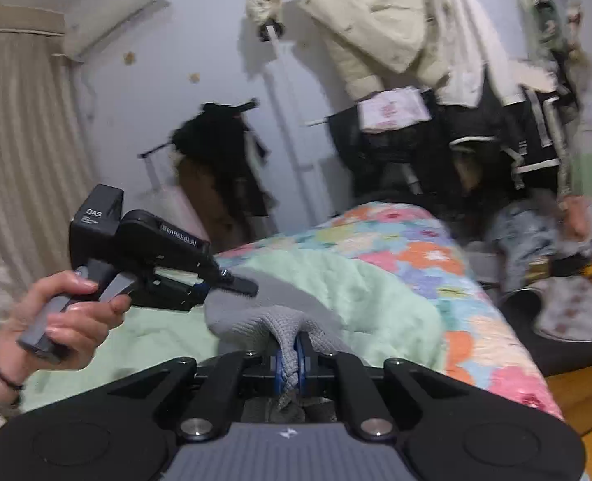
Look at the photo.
> At what distance from the camera does the point at <92, 165> appear? Spell it out.
One hundred seventy-one centimetres.
> Which of these two is further from the camera: the point at <312, 241>, the point at <265, 74>?
The point at <265, 74>.
> Depth of the point at <311, 160> from the viewer? Spell it out.
One hundred sixty-two centimetres.
> I'm trying to figure out if the point at <182, 63> or the point at <496, 379> is closer to the camera. Which?
The point at <496, 379>.
> What's the length of the vector from the point at <343, 307> to the point at <182, 63>? Spell it out.
One hundred seventy-four centimetres.
